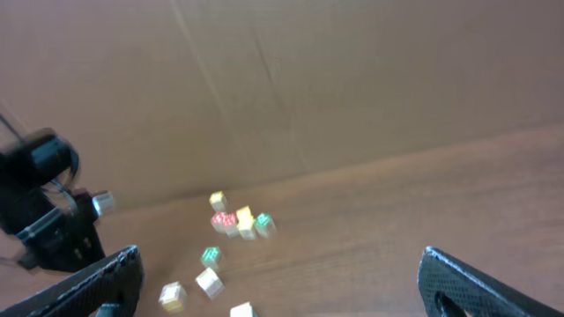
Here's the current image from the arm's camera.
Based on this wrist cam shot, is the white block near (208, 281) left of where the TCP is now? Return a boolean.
true

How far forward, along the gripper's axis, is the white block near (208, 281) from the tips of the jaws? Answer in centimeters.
28.4

